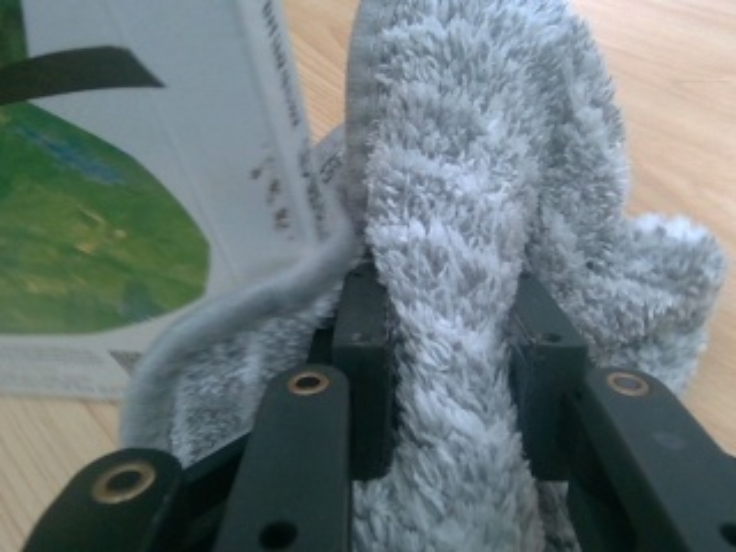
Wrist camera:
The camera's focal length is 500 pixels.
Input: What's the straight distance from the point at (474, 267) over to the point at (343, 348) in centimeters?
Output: 2.5
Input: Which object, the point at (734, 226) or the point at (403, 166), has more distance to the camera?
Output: point at (734, 226)
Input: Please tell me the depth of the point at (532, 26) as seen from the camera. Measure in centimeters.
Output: 8.2
